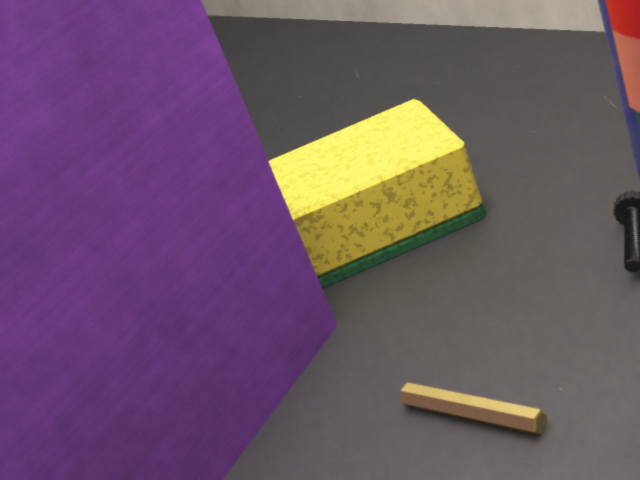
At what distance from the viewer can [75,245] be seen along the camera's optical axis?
31.5 cm

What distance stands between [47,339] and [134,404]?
1.68 inches

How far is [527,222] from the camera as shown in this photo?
17.58 inches

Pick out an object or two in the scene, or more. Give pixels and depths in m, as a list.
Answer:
- bolt (631, 227): 0.397 m
- sponge (378, 190): 0.444 m

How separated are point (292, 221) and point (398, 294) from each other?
61 mm

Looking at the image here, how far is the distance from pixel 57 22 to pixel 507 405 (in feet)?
0.616

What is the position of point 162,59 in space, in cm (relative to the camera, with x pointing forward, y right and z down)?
(34.7, -5.3, -6.1)

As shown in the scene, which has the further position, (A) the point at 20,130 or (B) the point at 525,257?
(B) the point at 525,257

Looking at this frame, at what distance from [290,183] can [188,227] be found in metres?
0.121

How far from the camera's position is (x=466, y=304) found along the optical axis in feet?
1.343

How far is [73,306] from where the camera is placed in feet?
1.029

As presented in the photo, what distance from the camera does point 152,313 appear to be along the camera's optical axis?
0.341 meters

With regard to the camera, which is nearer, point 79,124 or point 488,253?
point 79,124

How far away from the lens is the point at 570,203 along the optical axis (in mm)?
448

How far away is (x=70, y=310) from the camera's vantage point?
0.313m

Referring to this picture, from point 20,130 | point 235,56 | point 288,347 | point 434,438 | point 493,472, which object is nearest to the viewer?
point 20,130

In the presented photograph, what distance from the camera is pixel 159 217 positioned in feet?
1.130

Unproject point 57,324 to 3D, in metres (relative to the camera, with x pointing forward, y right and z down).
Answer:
(0.308, -0.079, 0.026)
